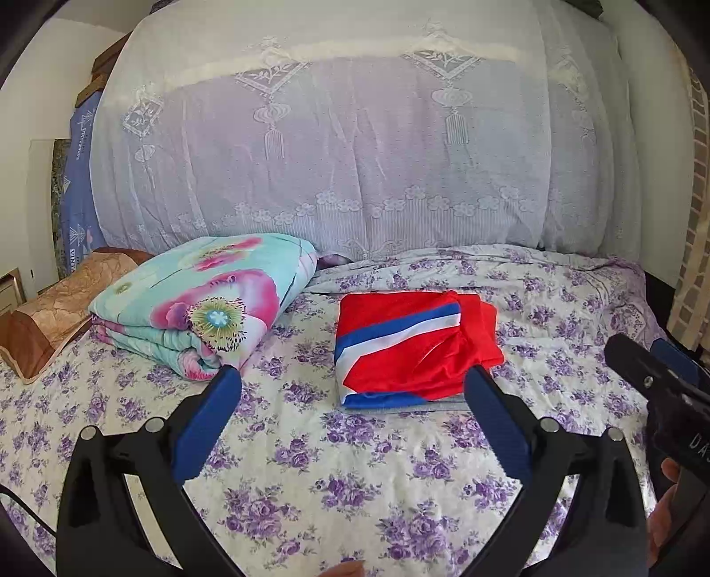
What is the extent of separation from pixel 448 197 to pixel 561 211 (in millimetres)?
309

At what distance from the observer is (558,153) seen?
18.28 inches

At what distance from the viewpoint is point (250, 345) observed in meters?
0.395

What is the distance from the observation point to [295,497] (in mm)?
221

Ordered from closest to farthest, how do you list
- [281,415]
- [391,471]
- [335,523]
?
[335,523] < [391,471] < [281,415]

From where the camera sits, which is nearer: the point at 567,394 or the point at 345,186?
the point at 567,394

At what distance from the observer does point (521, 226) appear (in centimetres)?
55.4

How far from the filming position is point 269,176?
0.628 metres

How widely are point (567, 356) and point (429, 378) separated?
364mm

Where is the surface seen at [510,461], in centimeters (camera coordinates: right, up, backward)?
(5.1, -5.4, -6.4)

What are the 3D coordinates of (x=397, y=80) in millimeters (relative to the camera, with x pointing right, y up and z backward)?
(111, 513, -509)

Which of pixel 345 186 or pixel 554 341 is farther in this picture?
pixel 345 186

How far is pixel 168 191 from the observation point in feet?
2.131

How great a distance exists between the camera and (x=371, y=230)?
26.28 inches

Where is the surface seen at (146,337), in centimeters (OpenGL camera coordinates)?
(-35.6, -7.7, -36.9)

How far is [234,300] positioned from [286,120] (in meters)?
0.471

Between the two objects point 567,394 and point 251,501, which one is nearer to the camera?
point 251,501

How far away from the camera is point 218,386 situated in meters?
0.091

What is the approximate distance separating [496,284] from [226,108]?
806 mm

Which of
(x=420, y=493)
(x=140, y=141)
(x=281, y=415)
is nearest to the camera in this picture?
(x=420, y=493)

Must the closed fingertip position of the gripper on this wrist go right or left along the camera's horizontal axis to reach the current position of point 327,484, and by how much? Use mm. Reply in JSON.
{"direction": "left", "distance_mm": 26}

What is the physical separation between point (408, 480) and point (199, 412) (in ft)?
0.860

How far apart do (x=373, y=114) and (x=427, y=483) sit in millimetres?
707

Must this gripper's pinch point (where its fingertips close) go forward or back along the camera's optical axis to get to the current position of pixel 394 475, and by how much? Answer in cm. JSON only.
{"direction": "forward", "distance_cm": 12.0}

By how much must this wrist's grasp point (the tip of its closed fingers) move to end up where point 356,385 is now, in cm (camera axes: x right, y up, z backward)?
(0.5, -7.7, -18.2)

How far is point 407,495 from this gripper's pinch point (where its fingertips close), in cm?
21.1

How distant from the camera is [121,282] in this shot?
46.3 centimetres
